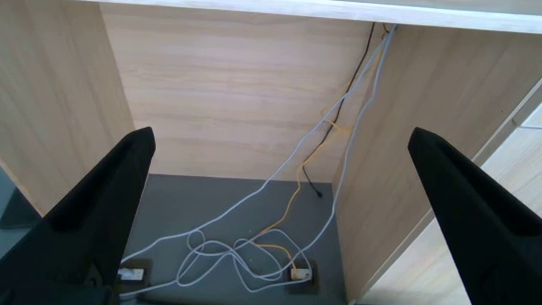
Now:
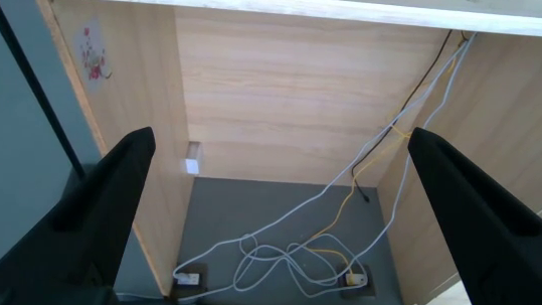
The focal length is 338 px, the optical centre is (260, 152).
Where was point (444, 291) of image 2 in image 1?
[375, 283]
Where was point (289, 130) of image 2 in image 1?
[233, 125]
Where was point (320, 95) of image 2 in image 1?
[258, 89]
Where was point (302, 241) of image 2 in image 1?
[250, 236]
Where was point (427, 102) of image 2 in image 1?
[364, 95]
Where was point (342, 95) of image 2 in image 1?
[280, 89]
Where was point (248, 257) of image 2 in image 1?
[194, 252]
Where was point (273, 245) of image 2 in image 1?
[220, 240]
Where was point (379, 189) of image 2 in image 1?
[333, 185]
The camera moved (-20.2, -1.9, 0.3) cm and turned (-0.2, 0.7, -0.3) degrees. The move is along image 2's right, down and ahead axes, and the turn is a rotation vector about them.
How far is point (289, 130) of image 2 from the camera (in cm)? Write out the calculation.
Match in image 1: (233, 125)
Lens distortion: small
Without the rotation = (233, 125) rotated by (0.2, -0.7, 0.3) degrees = (229, 124)
Disparity in x = 229 − 289 = -60 px
Pixels from centre = 229 − 260 = -31 px
Depth = (focal length × move right − pixels from centre × move ahead) ÷ disparity = (338 × (-20.2) − (-31) × 0.3) ÷ (-60) = (-6827.6 − (-9.3)) ÷ (-60) = -6818.3 ÷ (-60) = 113.6 cm
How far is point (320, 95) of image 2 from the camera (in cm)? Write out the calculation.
Match in image 1: (258, 89)
Lens distortion: small
Without the rotation = (258, 89) rotated by (0.2, -0.7, 0.3) degrees = (254, 88)
Disparity in x = 254 − 320 = -66 px
Pixels from centre = 254 − 260 = -6 px
Depth = (focal length × move right − pixels from centre × move ahead) ÷ disparity = (338 × (-20.2) − (-6) × 0.3) ÷ (-66) = (-6827.6 − (-1.8)) ÷ (-66) = -6825.8 ÷ (-66) = 103.4 cm
